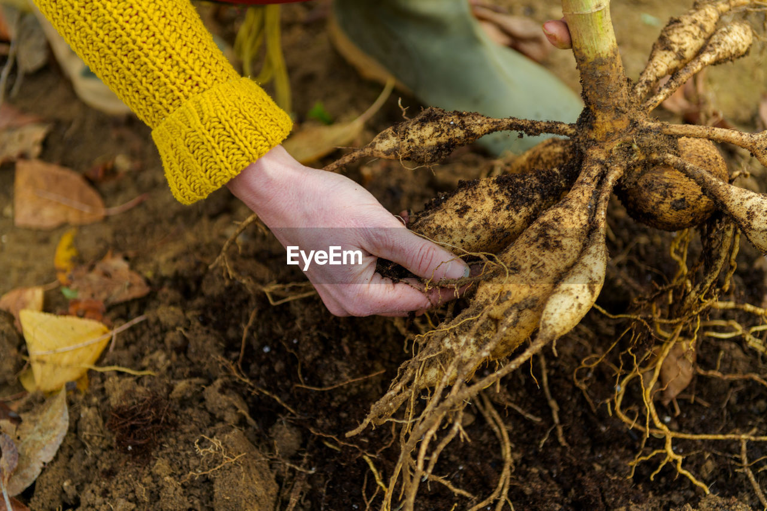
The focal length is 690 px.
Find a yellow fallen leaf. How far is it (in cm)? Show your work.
Location: (330, 134)
Edge pixels: (290, 155), (393, 86)
Apparent size = sqrt((393 - 290)^2 + (155 - 86)^2) = 124 px
Actual size: about 10.0 cm
Distance from the camera = focal length * actual size / apparent size = 690 * 10.0 / 124 = 55.6 cm
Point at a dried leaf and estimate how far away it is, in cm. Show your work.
Location: (53, 196)
Edge pixels: (14, 186), (104, 210)
Apparent size = sqrt((104 - 14)^2 + (210 - 186)^2) = 93 px
Actual size: about 7.5 cm
Distance from the camera = focal length * actual size / apparent size = 690 * 7.5 / 93 = 55.6 cm
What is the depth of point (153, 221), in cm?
54.6
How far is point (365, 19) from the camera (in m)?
0.621
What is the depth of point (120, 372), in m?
0.443
